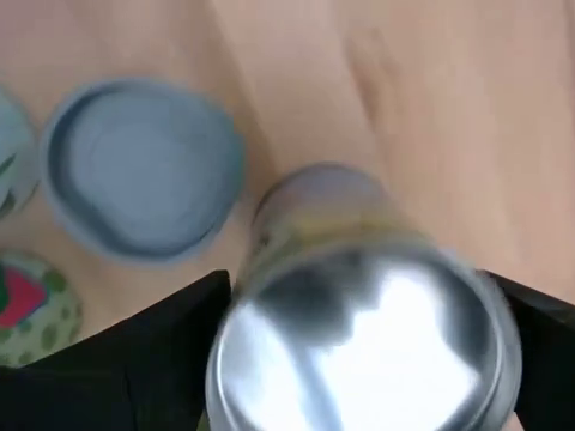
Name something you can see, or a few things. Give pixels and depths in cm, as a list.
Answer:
- silver-topped can [357,329]: 7.9 cm

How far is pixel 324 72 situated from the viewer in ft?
0.505

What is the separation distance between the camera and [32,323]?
6.10 inches

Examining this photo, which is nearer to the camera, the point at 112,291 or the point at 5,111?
the point at 5,111

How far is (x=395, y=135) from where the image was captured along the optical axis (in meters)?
0.160

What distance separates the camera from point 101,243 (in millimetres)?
140

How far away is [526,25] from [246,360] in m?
0.163

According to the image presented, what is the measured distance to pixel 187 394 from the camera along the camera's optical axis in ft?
0.270

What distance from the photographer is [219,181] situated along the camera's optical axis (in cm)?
13.6

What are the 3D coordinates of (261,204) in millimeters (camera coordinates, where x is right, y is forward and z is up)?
(-10, 162, 5)

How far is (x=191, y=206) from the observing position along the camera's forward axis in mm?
139

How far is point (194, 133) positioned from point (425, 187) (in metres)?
0.098

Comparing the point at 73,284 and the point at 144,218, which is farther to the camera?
the point at 73,284

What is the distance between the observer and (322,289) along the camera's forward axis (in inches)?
3.06

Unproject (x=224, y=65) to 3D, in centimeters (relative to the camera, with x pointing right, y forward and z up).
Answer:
(-2.4, 15.4, 5.8)

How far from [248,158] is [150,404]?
0.110m

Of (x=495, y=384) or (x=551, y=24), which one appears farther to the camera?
(x=551, y=24)

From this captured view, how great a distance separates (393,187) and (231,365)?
4.45 inches
